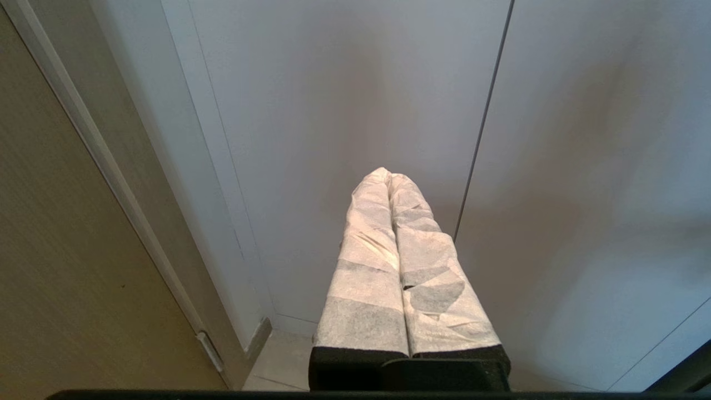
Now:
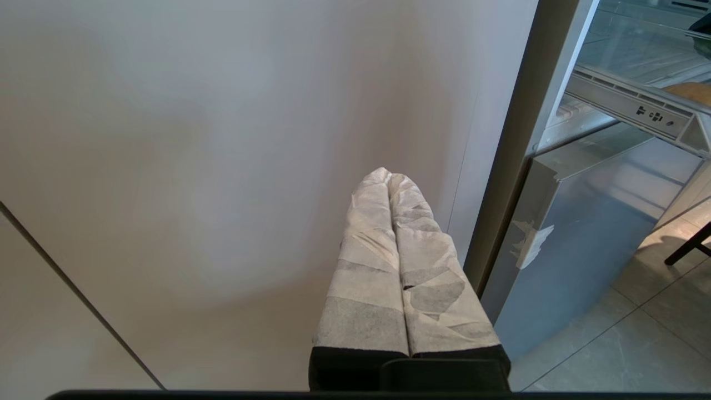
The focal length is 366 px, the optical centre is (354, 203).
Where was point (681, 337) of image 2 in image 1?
out of view
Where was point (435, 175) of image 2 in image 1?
[643, 154]
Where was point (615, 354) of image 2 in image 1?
out of view
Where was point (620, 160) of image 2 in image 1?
out of view
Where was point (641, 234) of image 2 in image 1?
out of view
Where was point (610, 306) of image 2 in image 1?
out of view
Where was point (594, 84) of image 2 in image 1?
out of view
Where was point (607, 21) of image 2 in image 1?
out of view
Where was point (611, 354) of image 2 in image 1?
out of view
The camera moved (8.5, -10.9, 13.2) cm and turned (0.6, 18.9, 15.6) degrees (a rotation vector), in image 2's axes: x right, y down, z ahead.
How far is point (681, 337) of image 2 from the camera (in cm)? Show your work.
Match in image 1: out of view, so can't triangulate
Depth by eye ≈ 115.7 cm
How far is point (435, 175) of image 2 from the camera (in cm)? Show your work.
Match in image 1: (643, 154)
Lens distortion: small
With the camera's turn undone = (643, 154) rotated by (-0.6, -18.9, -15.6) degrees = (466, 117)
Disparity in y = 117 − 175 = -58 px
Pixels from centre = 117 − 203 = -86 px
Depth = (focal length × move down − pixels from centre × move ahead) ÷ disparity = (366 × (-10.9) − (-86) × 13.2) ÷ (-58) = (-3989.4 − (-1135.2)) ÷ (-58) = -2854.2 ÷ (-58) = 49.2 cm
